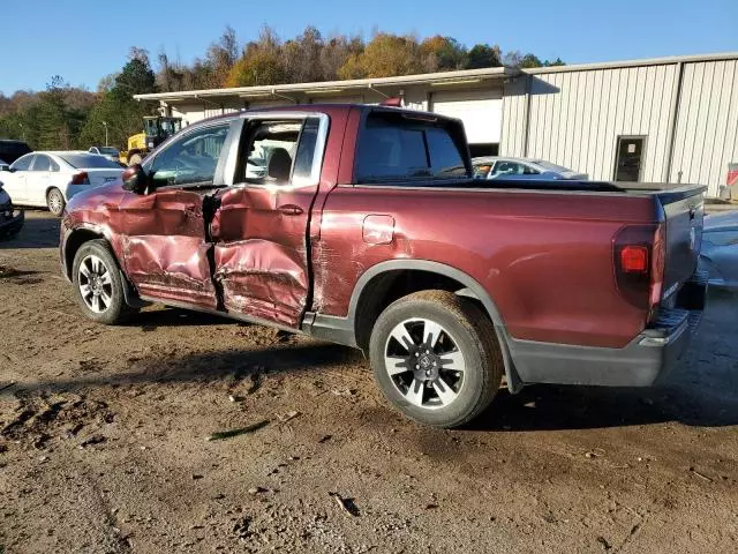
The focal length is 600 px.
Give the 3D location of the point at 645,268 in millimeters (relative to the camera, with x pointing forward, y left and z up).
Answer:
(2863, -1321, 41)

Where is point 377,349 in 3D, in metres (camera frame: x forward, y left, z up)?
(3.74, -0.05, -0.45)

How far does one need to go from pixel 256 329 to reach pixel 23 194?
12.6 metres

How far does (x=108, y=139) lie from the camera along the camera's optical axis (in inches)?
2370

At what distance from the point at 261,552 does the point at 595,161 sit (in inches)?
855

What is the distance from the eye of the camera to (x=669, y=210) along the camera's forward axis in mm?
3051

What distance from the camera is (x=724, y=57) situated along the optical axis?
1870 centimetres

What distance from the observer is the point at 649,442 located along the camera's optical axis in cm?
346

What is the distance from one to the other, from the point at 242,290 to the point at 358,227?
4.01 ft

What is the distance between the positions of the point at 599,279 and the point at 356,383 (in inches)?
78.7

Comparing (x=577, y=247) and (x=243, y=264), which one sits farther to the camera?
(x=243, y=264)

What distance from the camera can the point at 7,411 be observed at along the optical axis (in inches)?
150

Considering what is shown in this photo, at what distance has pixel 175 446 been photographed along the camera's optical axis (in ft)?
11.2

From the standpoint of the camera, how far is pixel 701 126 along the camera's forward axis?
19.6m

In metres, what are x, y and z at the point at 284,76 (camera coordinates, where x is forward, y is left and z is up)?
(68.38, 9.68, 22.85)

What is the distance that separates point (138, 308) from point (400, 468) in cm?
344

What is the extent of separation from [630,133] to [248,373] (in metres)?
19.9

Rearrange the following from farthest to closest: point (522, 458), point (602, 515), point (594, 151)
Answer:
point (594, 151) > point (522, 458) > point (602, 515)

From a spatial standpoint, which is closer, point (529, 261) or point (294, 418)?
point (529, 261)

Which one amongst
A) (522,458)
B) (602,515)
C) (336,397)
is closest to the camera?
(602,515)

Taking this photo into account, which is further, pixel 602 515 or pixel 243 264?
pixel 243 264

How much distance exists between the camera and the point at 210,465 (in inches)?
126

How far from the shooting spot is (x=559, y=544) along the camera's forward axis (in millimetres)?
2557
